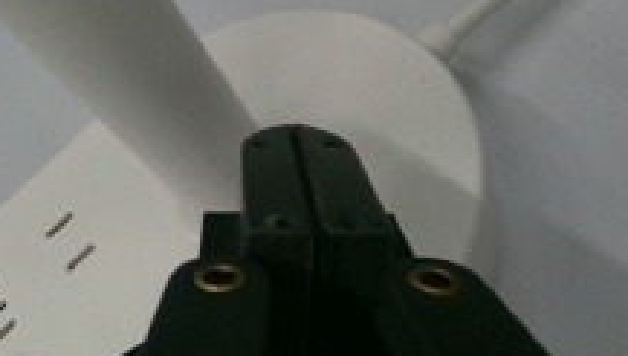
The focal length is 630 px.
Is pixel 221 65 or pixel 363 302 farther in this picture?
pixel 221 65

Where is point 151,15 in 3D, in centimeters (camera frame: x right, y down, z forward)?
(-2.4, -2.4, 8.8)

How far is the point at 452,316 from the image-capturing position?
6.7 cm

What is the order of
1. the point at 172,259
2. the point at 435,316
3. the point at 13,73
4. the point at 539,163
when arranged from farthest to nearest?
the point at 13,73 > the point at 539,163 > the point at 172,259 > the point at 435,316

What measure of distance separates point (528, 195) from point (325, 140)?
6.9cm

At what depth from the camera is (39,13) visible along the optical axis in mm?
77

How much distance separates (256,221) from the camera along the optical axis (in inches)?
3.02

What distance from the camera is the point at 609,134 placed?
15.2cm

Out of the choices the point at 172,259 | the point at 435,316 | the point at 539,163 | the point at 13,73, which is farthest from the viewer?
the point at 13,73

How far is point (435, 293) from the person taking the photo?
0.071 meters

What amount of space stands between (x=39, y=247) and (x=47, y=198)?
0.014 meters

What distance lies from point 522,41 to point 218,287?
0.131 metres

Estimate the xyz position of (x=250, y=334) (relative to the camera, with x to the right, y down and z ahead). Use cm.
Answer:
(-0.6, 1.5, 6.2)

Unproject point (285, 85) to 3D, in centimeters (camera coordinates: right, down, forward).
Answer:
(-0.7, -2.2, 14.8)

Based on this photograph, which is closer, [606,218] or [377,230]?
[377,230]

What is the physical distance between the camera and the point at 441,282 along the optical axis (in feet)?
0.242

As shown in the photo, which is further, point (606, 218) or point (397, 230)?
point (606, 218)

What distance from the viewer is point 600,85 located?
0.159m

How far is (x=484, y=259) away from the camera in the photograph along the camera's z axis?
12.9 centimetres

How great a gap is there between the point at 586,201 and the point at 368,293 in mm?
87

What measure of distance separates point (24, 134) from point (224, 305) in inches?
7.23

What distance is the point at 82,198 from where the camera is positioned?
0.150 metres

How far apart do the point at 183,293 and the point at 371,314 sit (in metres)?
0.024
